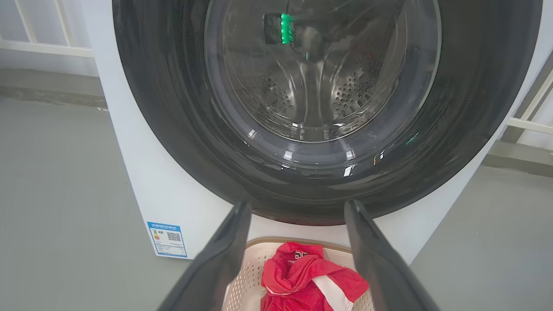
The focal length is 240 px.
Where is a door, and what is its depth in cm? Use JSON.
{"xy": [178, 120], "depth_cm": 33.3}
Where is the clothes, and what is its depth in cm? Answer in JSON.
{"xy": [297, 297], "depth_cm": 42.4}
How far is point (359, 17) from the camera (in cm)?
29.7
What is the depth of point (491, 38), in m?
0.255
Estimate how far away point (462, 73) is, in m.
0.286
